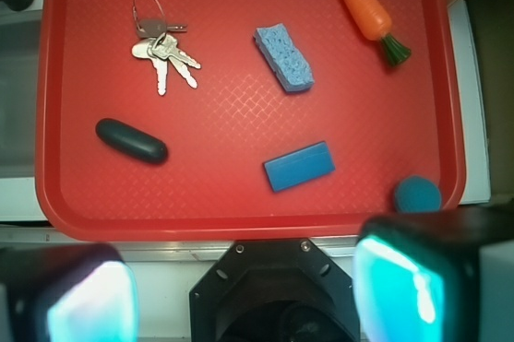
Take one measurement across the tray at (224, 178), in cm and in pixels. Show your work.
True span ≈ 41.1 cm
Edges: (38, 91), (456, 83)
Apparent span = √((456 - 38)² + (91 - 83)²) = 418 px
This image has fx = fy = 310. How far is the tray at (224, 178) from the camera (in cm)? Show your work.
Depth = focal length · true span / apparent span = 310 · 41.1 / 418 = 30.5 cm
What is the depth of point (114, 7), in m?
0.302
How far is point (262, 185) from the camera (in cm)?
29.2
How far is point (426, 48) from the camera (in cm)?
31.0
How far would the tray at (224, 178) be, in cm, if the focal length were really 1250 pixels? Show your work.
Depth = focal length · true span / apparent span = 1250 · 41.1 / 418 = 122.9 cm
